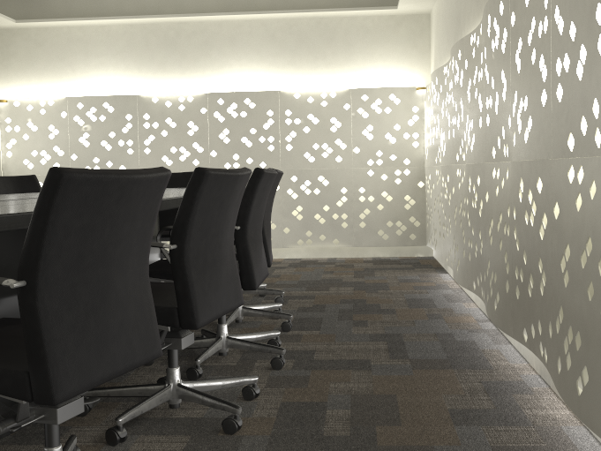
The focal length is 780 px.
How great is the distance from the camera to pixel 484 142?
3.43 meters

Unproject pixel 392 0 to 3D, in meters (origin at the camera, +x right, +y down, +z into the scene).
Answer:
(0.76, -1.87, 6.47)

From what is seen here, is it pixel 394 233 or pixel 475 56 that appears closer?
pixel 475 56

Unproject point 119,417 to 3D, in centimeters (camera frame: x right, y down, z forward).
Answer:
(-49, 52, 214)

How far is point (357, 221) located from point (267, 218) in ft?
9.62

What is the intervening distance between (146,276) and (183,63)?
16.6 feet

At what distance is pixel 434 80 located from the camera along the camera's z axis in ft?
17.6

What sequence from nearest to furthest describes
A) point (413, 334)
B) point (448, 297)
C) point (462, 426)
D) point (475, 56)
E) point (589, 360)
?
point (589, 360) → point (462, 426) → point (413, 334) → point (475, 56) → point (448, 297)

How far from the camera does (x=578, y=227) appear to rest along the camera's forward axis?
2033 mm

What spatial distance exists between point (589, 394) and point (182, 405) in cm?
125

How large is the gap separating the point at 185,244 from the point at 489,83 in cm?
171

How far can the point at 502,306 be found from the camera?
3020 millimetres

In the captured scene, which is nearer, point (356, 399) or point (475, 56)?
point (356, 399)

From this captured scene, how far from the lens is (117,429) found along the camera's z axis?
215 cm

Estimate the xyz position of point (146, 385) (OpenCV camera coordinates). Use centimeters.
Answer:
(-47, 49, 240)

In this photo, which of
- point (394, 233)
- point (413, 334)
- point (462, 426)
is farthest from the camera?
point (394, 233)

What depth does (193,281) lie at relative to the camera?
85.3 inches

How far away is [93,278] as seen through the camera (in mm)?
1588

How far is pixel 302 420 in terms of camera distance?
2.33 metres

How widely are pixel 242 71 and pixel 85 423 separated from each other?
4.65 metres

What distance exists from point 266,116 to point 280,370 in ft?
12.5

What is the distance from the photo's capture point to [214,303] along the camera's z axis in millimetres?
2276

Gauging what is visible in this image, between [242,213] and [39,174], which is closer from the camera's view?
[242,213]
